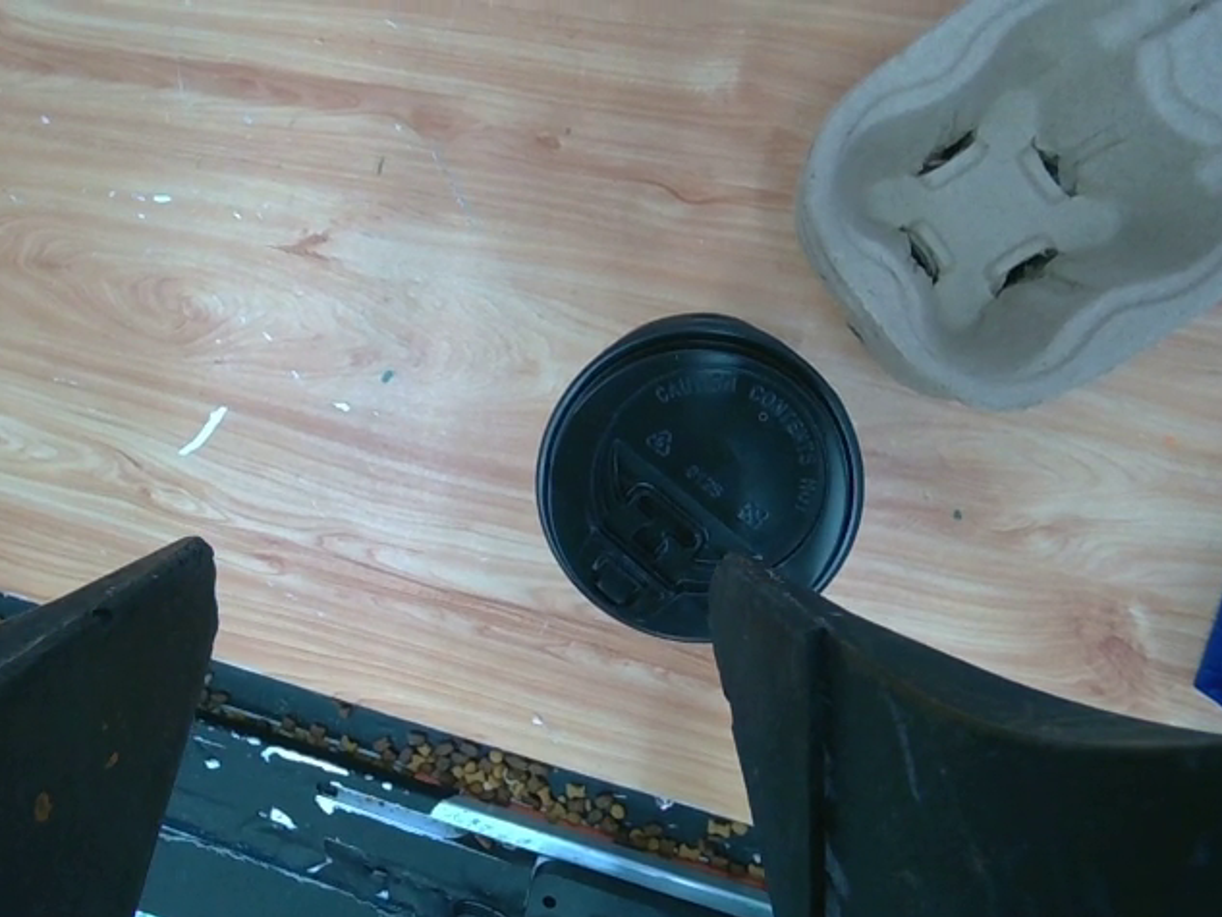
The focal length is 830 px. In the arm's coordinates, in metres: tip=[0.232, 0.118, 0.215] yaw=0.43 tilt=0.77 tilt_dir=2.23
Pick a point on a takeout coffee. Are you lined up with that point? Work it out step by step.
Takeout coffee: at (701, 477)
Spot straight below the gripper: (543, 482)
Offset right in the image ≈ 0.043 m
Offset up in the image ≈ 0.002 m
Image right, in the arm's axes = (cos(yaw), sin(yaw)) = (cos(0.43), sin(0.43)) = (0.909, 0.417)
Image up, in the arm's axes = (-sin(yaw), cos(yaw)) = (-0.417, 0.909)
Move = offset right · image right + offset up · image up = 0.043 · (0.909, 0.417) + 0.002 · (-0.417, 0.909) = (0.038, 0.020) m
Goal = tip + move = (0.232, 0.118) + (0.038, 0.020) = (0.270, 0.138) m
Length of the move = √(0.038² + 0.020²) = 0.043 m
Lined up (within 0.02 m)? 0.043 ≥ 0.02, so no
